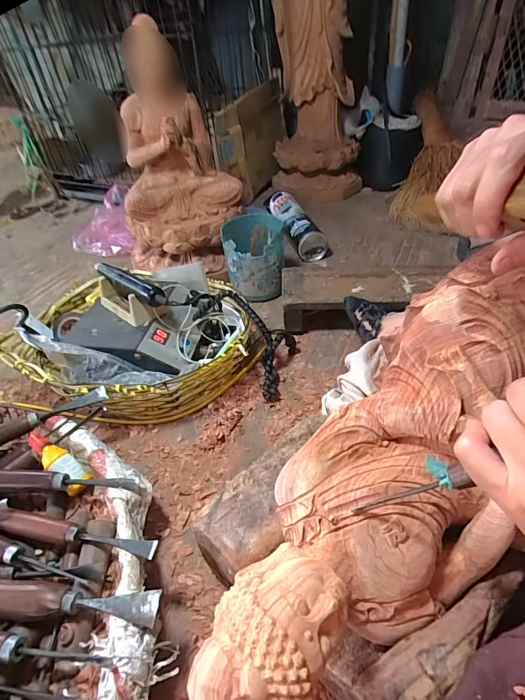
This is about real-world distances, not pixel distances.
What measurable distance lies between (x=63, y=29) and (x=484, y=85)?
110.1cm

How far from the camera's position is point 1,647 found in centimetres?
25.8

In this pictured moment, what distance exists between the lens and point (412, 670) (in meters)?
0.218

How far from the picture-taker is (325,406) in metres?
0.417

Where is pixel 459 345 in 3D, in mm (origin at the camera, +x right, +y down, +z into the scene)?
(134, -2, 255)

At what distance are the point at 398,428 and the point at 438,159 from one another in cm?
92.7

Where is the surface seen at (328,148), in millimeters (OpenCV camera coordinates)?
(174, -525, 1018)

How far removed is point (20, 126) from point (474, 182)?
3.714ft

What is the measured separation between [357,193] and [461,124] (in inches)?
14.65

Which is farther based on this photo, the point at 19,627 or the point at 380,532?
the point at 19,627

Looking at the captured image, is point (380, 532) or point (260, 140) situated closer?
point (380, 532)

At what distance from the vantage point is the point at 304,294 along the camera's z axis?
0.597 meters

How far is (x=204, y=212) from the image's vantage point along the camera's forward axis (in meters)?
0.688

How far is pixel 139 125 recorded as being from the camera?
63.4 centimetres

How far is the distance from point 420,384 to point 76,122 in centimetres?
130.7

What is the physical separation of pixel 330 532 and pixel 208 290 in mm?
461

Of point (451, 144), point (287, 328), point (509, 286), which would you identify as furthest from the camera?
point (451, 144)

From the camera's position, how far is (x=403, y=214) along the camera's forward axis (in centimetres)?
92.1

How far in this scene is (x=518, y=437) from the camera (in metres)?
0.176

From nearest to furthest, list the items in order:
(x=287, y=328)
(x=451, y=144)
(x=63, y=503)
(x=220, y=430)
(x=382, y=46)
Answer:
(x=63, y=503), (x=220, y=430), (x=287, y=328), (x=451, y=144), (x=382, y=46)

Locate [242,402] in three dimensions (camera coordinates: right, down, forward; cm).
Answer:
(-2.7, 7.2, 52.0)

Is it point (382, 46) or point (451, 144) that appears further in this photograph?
point (382, 46)

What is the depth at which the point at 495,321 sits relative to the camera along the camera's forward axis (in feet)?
0.823
